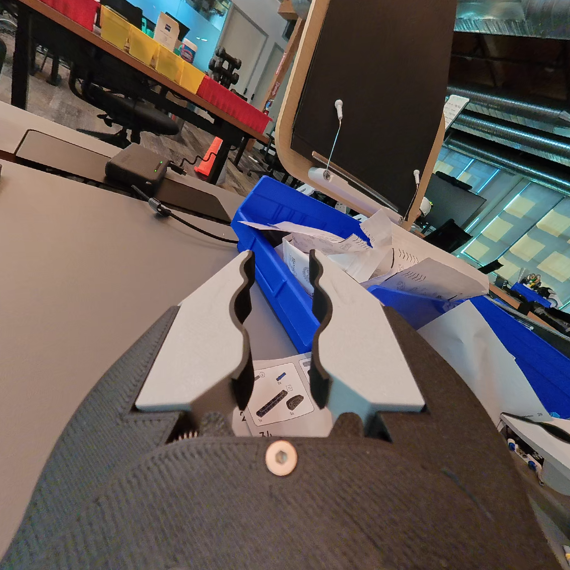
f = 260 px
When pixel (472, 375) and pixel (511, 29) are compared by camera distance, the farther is pixel (511, 29).
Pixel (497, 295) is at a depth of 1.58 m.
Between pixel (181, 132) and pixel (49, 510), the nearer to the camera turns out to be pixel (49, 510).
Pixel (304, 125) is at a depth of 0.32 m.
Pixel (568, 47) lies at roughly 2.94 m from the camera.
